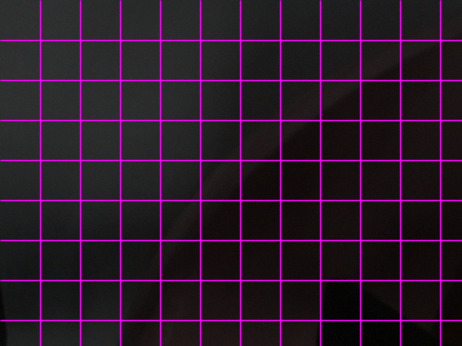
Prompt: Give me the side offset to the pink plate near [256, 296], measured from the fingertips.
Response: right 2.5 centimetres

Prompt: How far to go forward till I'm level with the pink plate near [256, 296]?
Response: approximately 0.6 centimetres

